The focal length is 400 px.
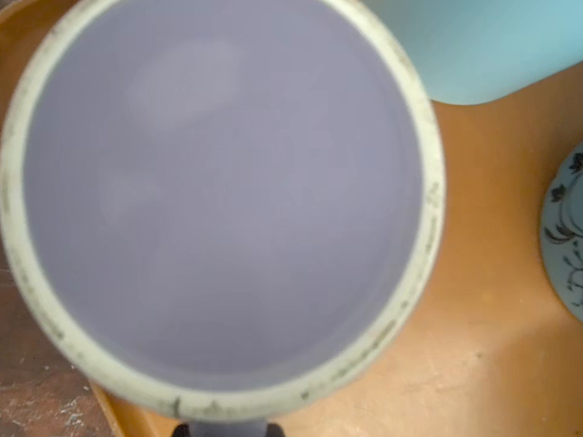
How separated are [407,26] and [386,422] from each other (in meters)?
0.138

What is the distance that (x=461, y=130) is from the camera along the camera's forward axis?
17.3cm

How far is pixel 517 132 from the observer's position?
0.584 ft

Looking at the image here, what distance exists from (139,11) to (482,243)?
154mm

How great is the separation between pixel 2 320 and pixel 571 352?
0.744ft

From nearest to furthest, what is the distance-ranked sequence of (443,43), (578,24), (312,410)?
(578,24) < (443,43) < (312,410)

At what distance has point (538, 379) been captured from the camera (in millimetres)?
179

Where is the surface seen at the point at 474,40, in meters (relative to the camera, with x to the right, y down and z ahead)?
(0.054, -0.050, 0.132)

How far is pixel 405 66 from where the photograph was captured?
0.073 m

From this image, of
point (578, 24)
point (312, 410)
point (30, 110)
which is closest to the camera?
point (30, 110)

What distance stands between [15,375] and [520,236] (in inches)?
8.15

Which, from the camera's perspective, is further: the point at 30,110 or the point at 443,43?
the point at 443,43

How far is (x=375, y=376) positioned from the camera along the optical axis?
166mm

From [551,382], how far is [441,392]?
4.5 centimetres

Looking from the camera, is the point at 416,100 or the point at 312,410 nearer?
the point at 416,100

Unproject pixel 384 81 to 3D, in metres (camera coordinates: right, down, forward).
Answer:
(0.015, -0.022, 0.073)

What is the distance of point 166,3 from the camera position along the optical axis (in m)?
0.067

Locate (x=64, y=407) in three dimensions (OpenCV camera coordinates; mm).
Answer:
(-89, 69, 146)

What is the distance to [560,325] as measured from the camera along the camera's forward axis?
0.181m

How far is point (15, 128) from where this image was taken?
0.061m

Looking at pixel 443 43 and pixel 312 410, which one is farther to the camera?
pixel 312 410

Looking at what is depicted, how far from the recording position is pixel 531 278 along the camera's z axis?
17.9cm

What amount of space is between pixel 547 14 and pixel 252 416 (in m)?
0.117
